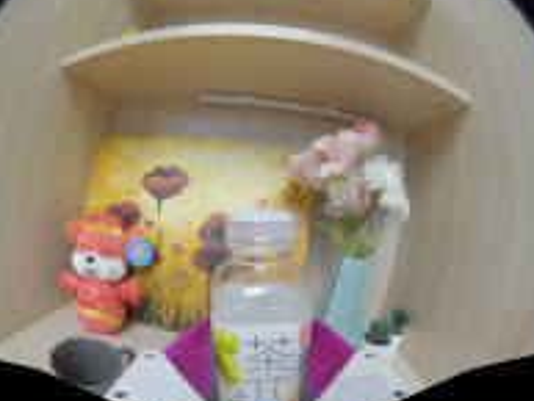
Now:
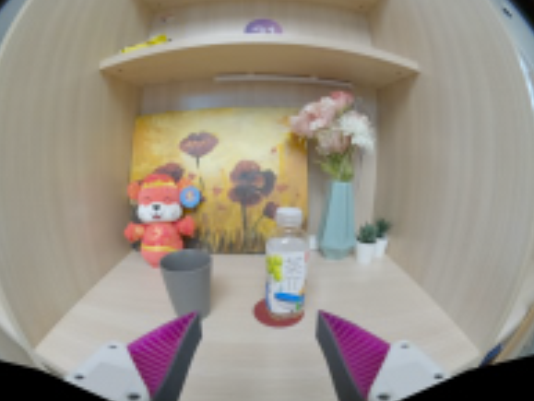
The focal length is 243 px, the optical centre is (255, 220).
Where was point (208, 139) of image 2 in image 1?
[178, 177]
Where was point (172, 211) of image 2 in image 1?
[111, 269]
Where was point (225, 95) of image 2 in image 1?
[211, 122]
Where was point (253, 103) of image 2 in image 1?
[245, 136]
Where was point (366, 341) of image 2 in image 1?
on the gripper
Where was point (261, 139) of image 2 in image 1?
[248, 186]
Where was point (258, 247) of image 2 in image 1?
hidden
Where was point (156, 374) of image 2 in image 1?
on the gripper
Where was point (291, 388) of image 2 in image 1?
out of view
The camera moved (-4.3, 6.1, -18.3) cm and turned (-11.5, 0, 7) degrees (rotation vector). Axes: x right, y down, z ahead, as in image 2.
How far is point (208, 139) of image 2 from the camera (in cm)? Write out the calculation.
In image 1: (178, 177)
Lens distortion: small
With the camera's turn undone = (178, 177) rotated by (11.5, 0, -7) degrees = (166, 135)
Parallax in x = 166 - 208 = -42 px
Pixels from centre = 166 - 255 = -89 px
Depth = (focal length × move right - pixels from centre × move ahead) / parallax = (243 × (-4.3) - (-89) × (-18.3)) / (-42) = (-1044.9 - 1628.7) / (-42) = -2673.6 / (-42) = 63.7 cm
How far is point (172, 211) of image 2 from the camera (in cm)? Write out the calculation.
In image 1: (111, 269)
Lens distortion: too large to triangulate
Depth ≈ 55.0 cm
